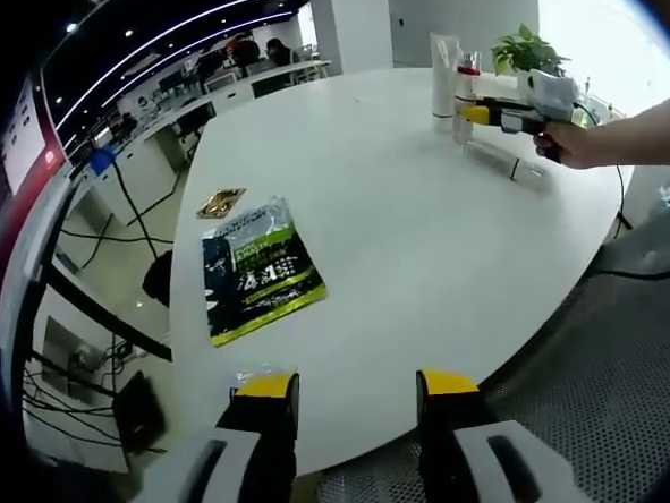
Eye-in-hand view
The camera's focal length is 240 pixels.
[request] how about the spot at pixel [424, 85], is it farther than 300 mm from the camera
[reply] Yes.
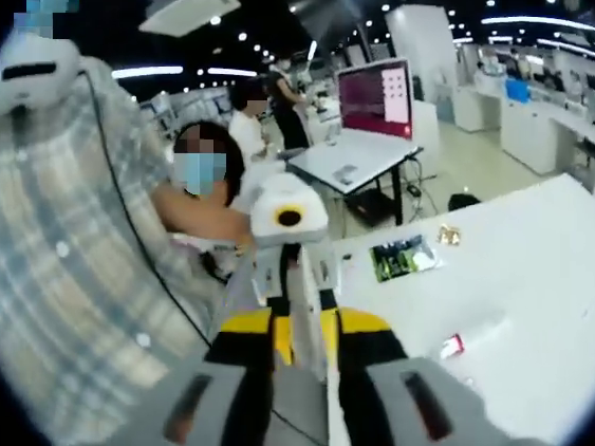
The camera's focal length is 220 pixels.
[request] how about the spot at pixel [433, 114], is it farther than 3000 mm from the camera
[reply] No.
